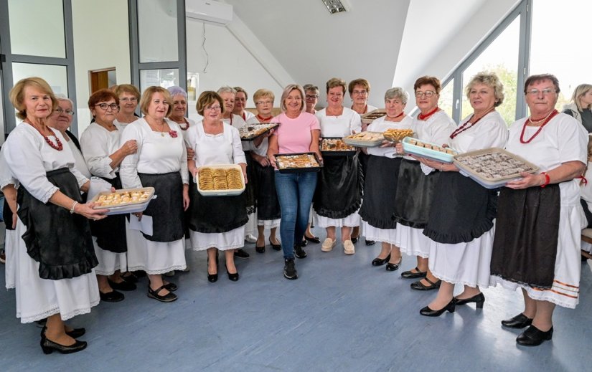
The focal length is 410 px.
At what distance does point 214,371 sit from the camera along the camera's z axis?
213 cm

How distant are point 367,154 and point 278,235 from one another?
57.7 inches

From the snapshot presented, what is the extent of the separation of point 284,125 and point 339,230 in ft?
6.04

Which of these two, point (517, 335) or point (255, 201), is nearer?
point (517, 335)

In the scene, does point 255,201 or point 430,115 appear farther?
point 255,201

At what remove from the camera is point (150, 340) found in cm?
245

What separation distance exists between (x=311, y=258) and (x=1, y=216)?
274cm

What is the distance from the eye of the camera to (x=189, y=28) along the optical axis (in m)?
6.81

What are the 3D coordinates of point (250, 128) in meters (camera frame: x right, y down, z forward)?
(-0.38, -0.49, 3.52)

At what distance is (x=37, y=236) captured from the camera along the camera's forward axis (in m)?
2.14

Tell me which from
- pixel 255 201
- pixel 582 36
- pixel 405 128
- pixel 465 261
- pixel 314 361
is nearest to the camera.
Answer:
pixel 314 361

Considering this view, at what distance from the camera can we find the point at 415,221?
3156 mm

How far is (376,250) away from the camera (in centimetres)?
412

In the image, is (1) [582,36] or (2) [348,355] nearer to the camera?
(2) [348,355]

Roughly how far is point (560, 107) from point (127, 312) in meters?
5.47

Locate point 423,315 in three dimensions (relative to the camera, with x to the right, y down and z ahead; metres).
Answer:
(0.85, 0.86, 2.75)

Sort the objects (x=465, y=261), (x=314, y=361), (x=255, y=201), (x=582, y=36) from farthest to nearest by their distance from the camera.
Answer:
1. (x=582, y=36)
2. (x=255, y=201)
3. (x=465, y=261)
4. (x=314, y=361)

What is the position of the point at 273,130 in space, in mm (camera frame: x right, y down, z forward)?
(-194, -473, 3498)

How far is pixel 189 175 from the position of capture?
323cm

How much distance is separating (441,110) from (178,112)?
210cm

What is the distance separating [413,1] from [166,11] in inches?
117

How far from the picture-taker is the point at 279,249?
414cm

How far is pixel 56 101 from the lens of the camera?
2223 millimetres
